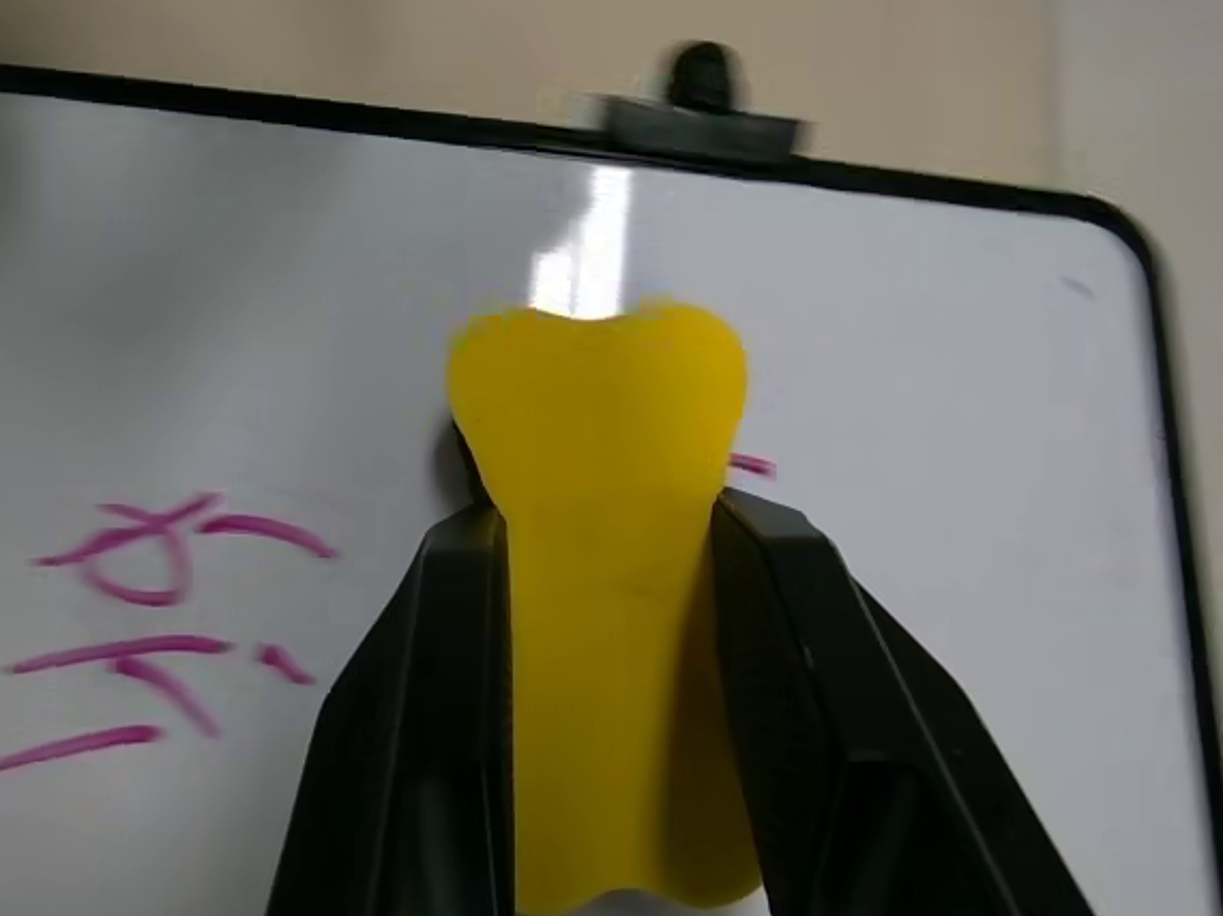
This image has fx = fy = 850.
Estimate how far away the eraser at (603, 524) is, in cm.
8.9
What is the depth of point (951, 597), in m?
0.116
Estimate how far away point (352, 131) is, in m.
0.123
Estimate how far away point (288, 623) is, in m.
0.107
